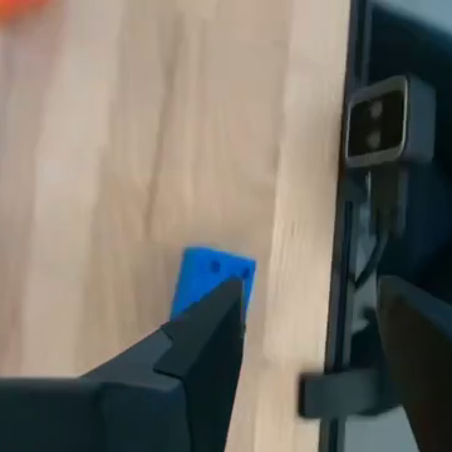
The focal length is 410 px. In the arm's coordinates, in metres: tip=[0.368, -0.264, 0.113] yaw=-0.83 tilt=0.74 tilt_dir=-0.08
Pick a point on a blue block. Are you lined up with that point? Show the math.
Blue block: at (210, 265)
Going straight down, the gripper lands at: (168, 291)
Offset right in the picture ≈ 0.014 m
Offset up in the picture ≈ 0.013 m
Picture right, in the arm's axes = (cos(yaw), sin(yaw)) = (cos(-0.83), sin(-0.83)) = (0.675, -0.738)
Picture up, in the arm's axes = (-sin(yaw), cos(yaw)) = (0.738, 0.675)
Move = offset right × picture right + offset up × picture up = 0.014 × (0.675, -0.738) + 0.013 × (0.738, 0.675) = (0.019, -0.002) m
Target = tip + move = (0.368, -0.264) + (0.019, -0.002) = (0.387, -0.266) m
Length of the move = √(0.019² + (-0.002)²) = 0.019 m
Lined up (within 0.02 m)? 0.019 < 0.02, so yes
